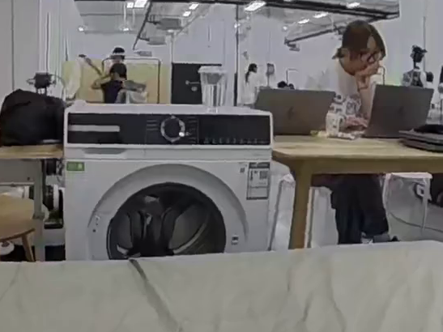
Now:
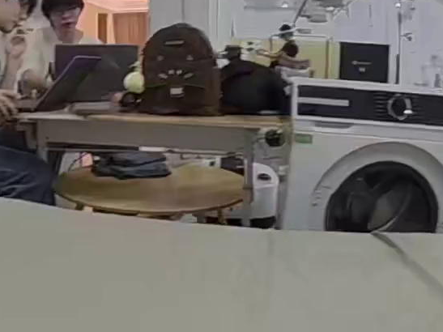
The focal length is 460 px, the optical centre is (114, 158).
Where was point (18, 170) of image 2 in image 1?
out of view
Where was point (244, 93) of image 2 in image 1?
[21, 123]
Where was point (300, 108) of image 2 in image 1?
[70, 136]
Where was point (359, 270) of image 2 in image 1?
[90, 301]
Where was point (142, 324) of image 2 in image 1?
out of view
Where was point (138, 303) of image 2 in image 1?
out of view
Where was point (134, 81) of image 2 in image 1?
out of view
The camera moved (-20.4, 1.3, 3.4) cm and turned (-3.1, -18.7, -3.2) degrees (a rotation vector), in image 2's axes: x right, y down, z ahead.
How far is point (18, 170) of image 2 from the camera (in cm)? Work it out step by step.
Same point in image 1: out of view, so can't triangulate
Depth by eye ≈ 150.1 cm
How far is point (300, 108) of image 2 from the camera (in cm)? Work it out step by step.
Same point in image 1: (70, 136)
Lens distortion: too large to triangulate
Depth by eye ≈ 115.2 cm
